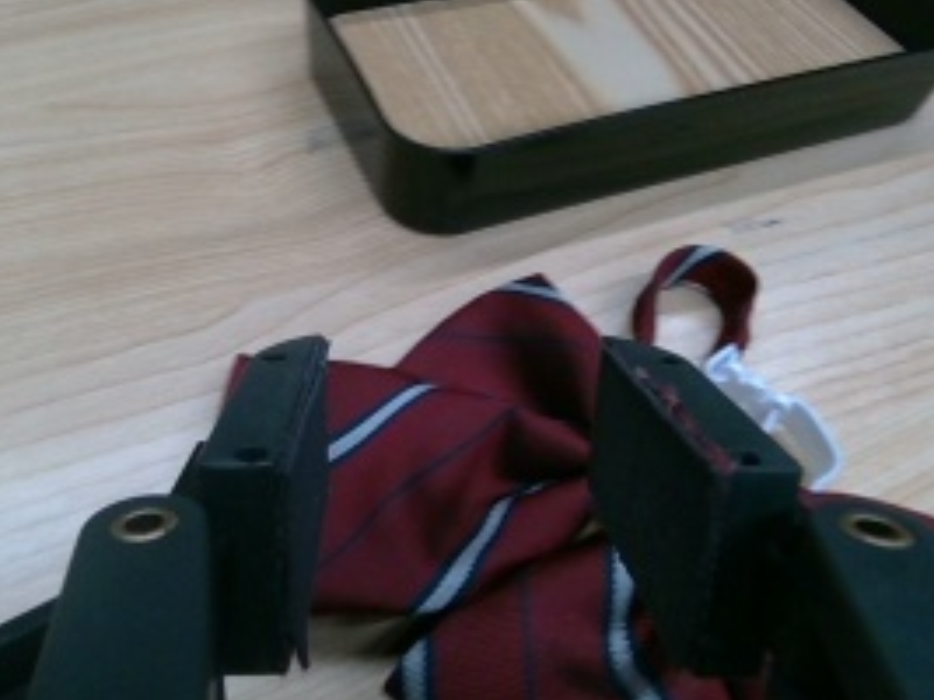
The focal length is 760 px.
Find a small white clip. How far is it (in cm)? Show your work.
Position in the image: (781, 414)
Edge pixels: (723, 352), (833, 474)
Size in the image = √((833 − 723)² + (474 − 352)²) = 164 px
True size ≈ 3.7 cm
Depth = focal length × true size / size in the image = 760 × 3.7 / 164 = 17.1 cm
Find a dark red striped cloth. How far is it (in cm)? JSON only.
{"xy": [533, 680], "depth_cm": 12.9}
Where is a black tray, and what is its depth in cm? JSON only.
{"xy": [456, 190], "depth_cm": 19.7}
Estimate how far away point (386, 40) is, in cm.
24.5
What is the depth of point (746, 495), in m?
0.071
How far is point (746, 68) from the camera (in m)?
0.250
